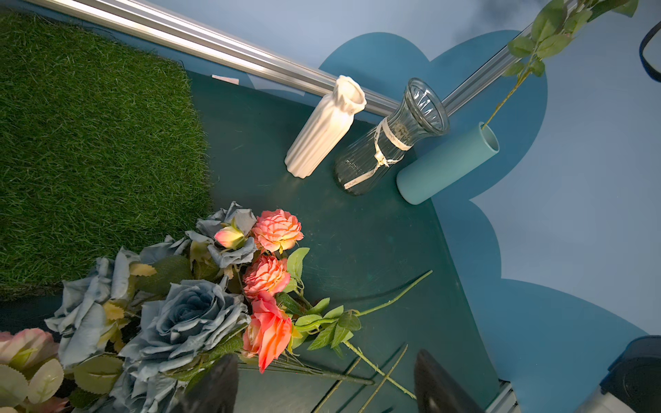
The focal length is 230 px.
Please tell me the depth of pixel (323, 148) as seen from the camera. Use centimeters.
Maybe 37.5 cm.
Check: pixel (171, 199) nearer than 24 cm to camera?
no
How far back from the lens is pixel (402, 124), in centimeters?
The camera is 37.0 cm from pixel (402, 124).
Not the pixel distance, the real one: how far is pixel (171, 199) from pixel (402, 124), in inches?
About 13.9 in, straight-line.
